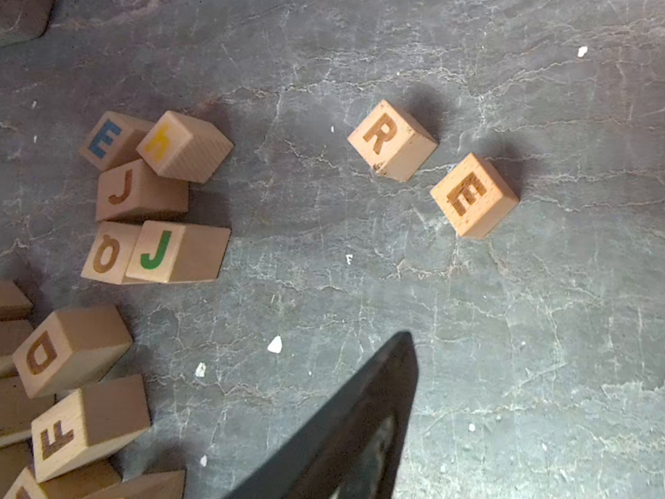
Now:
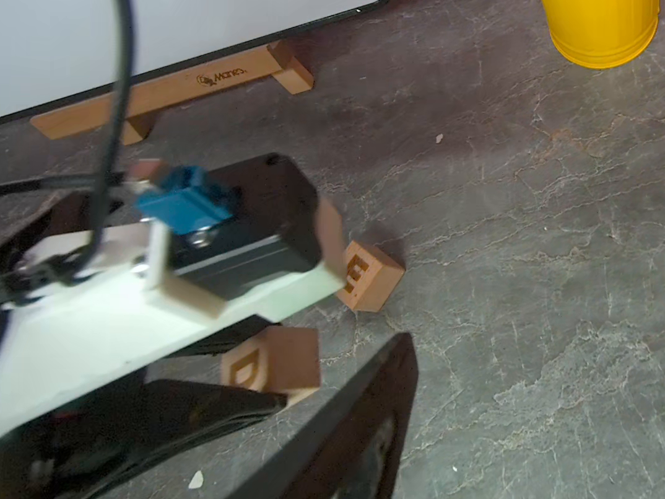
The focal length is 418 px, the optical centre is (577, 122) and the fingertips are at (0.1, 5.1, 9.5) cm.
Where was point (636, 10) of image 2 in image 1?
out of view
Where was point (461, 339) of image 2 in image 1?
[574, 305]
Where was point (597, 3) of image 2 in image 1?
out of view
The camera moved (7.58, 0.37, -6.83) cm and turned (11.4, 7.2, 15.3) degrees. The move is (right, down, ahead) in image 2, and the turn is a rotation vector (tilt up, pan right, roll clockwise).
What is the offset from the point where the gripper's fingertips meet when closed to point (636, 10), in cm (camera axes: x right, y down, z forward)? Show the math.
Match in image 1: out of view, so can't triangulate
Depth by eye ≈ 29.1 cm
Right of the camera ≈ 4.1 cm
Down from the camera ≈ -7.3 cm
From the fingertips = (right, down, depth) - fingertips = (4.1, -7.3, 29.1) - (0.1, 5.1, 9.5) = (4.0, -12.4, 19.6) cm
Would the fingertips close on that exact spot? no
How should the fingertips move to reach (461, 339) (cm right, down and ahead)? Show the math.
Match in image 1: (574, 305)
Lens distortion: small
Corrected for the turn = (574, 305) rotated by (-11.4, -7.2, -15.3) degrees = (585, 415)
Parallax in x = 585 - 461 = 124 px
Pixels from centre = 585 - 577 = 8 px
Depth = (focal length · move right - pixels from centre · move ahead) / parallax = (418 · 7.58 - 8 · (-6.83)) / 124 = (3168.44 - (-54.64)) / 124 = 3223.08 / 124 = 26.0 cm
Right of the camera ≈ -7.2 cm
Down from the camera ≈ 12.6 cm
From the fingertips = (right, down, depth) - fingertips = (-7.2, 12.6, 26.0) - (0.1, 5.1, 9.5) = (-7.3, 7.5, 16.5) cm
Would the fingertips close on that exact spot? no
